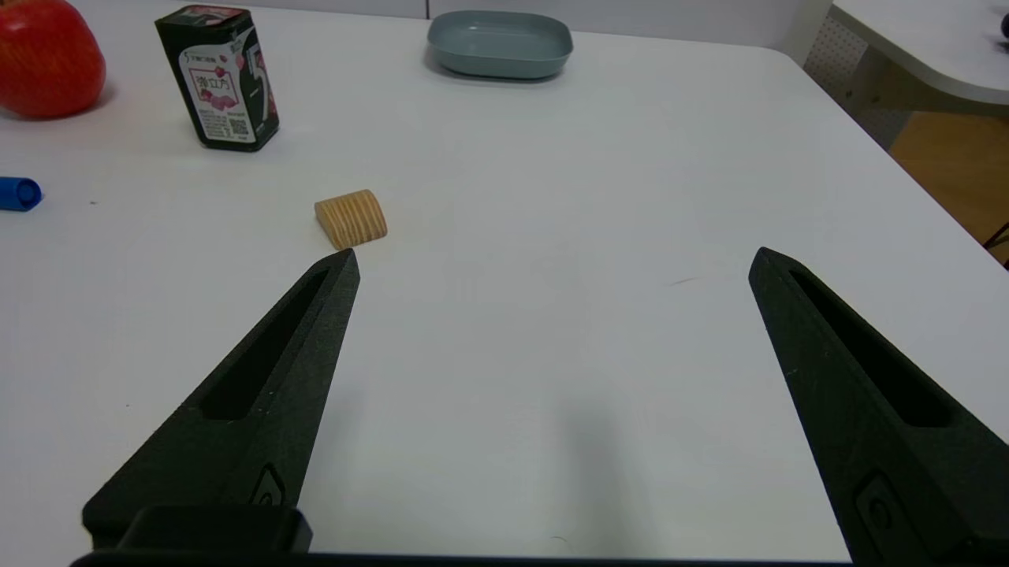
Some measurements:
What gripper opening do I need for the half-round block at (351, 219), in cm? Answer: The half-round block at (351, 219): about 3.3 centimetres.
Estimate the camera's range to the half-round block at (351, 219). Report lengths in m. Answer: The camera is 0.278 metres from the half-round block at (351, 219).
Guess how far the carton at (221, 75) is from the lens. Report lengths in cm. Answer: 30.9 centimetres, roughly.
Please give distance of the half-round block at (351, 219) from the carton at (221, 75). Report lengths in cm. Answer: They're about 13.2 centimetres apart.
